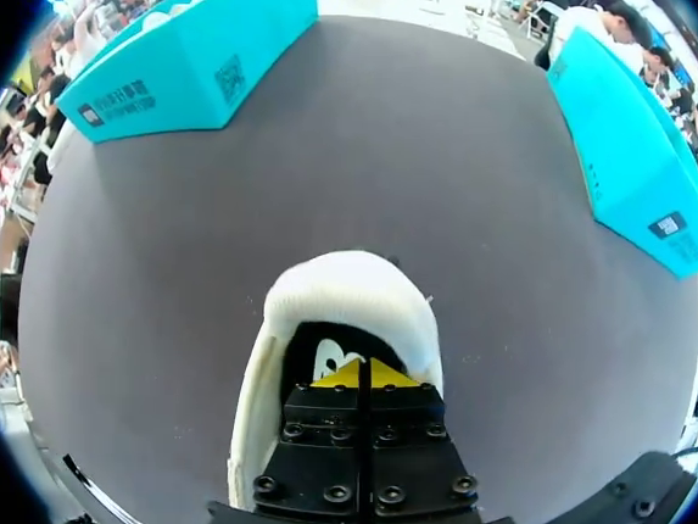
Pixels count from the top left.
If I'm looking through this camera, how far away is the surface at [442, 447]?
approximately 5.6 centimeters
How far does the camera sit from the surface at [441, 116]?
approximately 21.5 centimeters
i need the depth for the surface at [468, 247]
approximately 17.9 centimeters
Can you tell me whether the surface at [414, 372] or the surface at [377, 234] is closer to the camera?
the surface at [414, 372]
If I'm looking through this camera, how far away is the surface at [179, 411]?
approximately 14.9 centimeters
Can you tell if the surface at [454, 400] is more than 40 centimeters away from the camera?
nope
